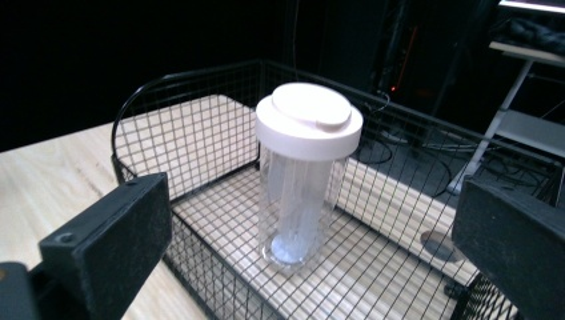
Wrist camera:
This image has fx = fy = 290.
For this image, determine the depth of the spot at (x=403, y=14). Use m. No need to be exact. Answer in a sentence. The spot at (x=403, y=14) sits 1.64 m from the camera.
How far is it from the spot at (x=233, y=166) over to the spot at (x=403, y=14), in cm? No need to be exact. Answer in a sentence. As the crow flies, the spot at (x=233, y=166) to the spot at (x=403, y=14) is 164 cm.
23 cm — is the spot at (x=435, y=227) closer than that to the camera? no
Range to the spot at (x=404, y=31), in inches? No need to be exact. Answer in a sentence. The distance between the lens and the spot at (x=404, y=31) is 67 in.
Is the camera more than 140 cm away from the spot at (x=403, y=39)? yes
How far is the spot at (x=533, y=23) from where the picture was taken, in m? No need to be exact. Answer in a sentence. The distance from the camera to the spot at (x=533, y=23) is 1.07 m.
